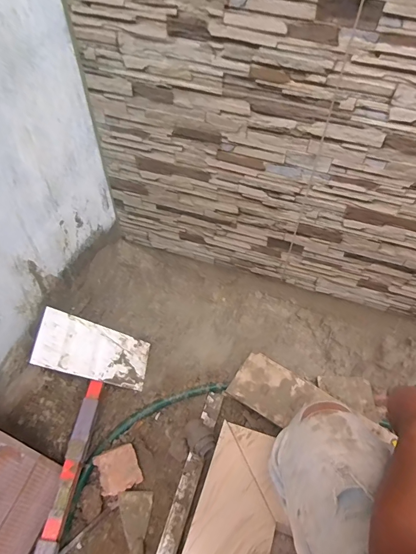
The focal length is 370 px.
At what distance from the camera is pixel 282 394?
78.2cm

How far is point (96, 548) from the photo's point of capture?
0.624 metres

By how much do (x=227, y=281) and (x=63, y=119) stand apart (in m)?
0.492

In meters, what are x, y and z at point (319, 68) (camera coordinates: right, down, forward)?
(0.149, -0.276, 0.508)

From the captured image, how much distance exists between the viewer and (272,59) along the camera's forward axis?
1.706 feet

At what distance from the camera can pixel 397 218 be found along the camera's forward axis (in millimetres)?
625

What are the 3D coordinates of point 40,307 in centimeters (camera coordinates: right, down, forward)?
(-30.6, 5.7, 68.3)

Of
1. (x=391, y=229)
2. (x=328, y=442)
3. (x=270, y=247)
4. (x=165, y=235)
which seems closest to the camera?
(x=328, y=442)

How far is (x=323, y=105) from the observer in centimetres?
53.9

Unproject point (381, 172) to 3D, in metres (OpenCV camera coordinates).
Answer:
(0.269, -0.160, 0.579)

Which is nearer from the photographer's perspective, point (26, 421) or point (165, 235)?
point (26, 421)

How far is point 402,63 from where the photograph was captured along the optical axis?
1.551 feet

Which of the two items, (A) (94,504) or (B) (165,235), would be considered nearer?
(A) (94,504)

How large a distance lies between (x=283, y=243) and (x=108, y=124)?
15.52 inches

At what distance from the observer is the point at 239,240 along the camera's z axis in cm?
78.8

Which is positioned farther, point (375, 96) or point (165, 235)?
point (165, 235)

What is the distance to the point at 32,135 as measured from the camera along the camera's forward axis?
1.858ft

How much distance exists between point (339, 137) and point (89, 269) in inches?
22.00

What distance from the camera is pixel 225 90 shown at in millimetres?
571

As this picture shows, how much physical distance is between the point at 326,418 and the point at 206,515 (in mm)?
237

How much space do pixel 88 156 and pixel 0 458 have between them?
1.739ft

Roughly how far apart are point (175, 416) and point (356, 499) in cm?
44.0

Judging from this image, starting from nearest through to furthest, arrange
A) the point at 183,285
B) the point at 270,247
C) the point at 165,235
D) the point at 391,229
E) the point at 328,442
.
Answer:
the point at 328,442 < the point at 391,229 < the point at 270,247 < the point at 165,235 < the point at 183,285
